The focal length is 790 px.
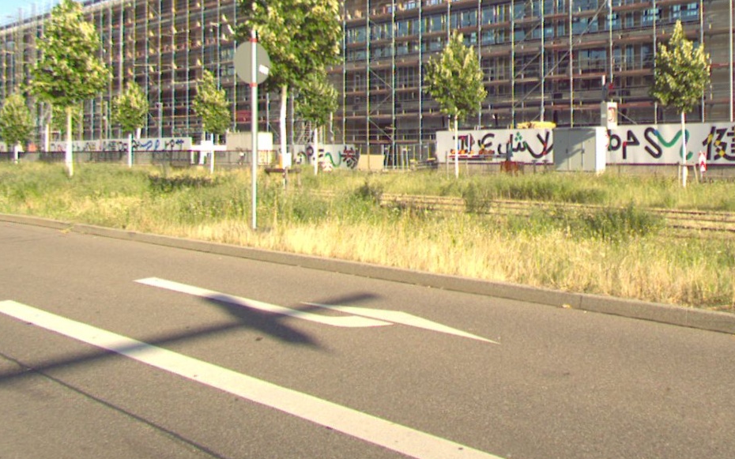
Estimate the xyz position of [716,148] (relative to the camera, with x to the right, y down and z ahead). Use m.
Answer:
(17.25, -3.77, 36.89)

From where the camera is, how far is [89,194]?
18.7 metres

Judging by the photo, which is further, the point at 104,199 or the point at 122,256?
the point at 104,199

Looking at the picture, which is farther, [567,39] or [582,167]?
[567,39]

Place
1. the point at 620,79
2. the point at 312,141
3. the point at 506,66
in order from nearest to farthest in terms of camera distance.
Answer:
the point at 620,79, the point at 506,66, the point at 312,141

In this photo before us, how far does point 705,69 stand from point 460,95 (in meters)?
10.9

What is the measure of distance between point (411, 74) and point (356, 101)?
1047cm

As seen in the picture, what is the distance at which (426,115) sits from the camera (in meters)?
62.0

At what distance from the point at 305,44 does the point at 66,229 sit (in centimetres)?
518

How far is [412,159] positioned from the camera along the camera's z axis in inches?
2531

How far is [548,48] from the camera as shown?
166 feet

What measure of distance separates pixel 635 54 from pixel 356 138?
31.0 meters

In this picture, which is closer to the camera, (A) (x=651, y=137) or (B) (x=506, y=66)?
(A) (x=651, y=137)

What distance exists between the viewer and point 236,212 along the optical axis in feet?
45.7

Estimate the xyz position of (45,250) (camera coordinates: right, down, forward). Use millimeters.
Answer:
(-4562, 250, 12357)

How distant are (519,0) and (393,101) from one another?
50.2 feet

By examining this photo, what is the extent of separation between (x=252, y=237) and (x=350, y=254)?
2.04 m

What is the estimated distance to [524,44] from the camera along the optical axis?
54.1 metres

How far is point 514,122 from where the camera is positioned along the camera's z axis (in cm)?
5523

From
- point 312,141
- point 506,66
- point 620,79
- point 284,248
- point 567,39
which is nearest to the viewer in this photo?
point 284,248

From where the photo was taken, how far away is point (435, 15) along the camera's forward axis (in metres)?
60.6

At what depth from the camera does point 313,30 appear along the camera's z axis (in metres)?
14.9

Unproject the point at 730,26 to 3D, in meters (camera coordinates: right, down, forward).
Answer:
(21.14, -11.38, 42.58)
